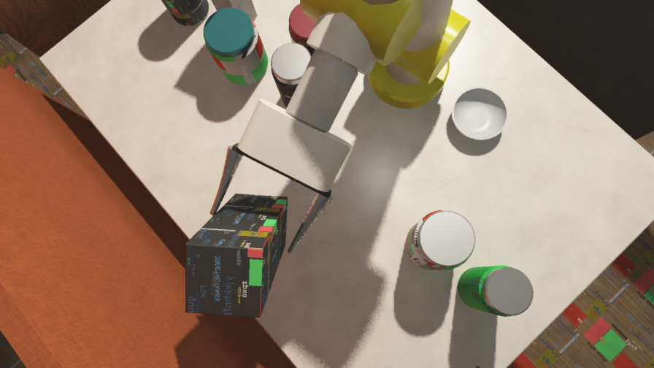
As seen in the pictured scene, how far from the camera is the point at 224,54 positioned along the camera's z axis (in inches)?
25.90

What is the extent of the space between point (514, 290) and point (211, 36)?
52.8cm

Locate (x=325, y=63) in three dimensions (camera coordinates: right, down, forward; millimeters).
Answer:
(-1, -121, 461)

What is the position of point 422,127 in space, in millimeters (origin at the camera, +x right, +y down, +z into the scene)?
(152, -90, 731)

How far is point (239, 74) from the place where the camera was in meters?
0.715

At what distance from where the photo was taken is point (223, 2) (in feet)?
2.275

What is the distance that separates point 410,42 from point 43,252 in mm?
461

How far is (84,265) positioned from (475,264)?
0.521 m

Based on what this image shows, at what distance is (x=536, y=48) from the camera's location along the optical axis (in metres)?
1.304

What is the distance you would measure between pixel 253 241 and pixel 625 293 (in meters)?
1.389

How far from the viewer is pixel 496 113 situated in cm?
71.9

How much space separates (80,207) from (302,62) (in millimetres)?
349

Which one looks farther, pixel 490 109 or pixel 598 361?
pixel 598 361

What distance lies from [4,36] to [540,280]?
1924 mm

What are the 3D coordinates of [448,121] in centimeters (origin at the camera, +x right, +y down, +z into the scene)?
(19.4, -10.0, 73.1)

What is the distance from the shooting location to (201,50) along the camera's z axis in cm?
77.9

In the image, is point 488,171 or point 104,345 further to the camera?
point 488,171

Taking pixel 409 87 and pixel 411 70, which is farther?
pixel 409 87

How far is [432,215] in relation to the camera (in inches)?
22.93

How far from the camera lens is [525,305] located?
0.537 meters

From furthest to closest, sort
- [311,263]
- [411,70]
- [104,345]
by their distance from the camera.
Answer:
[311,263]
[411,70]
[104,345]

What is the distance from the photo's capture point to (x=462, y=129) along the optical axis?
717mm

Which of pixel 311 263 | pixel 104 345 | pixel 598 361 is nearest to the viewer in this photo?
pixel 104 345
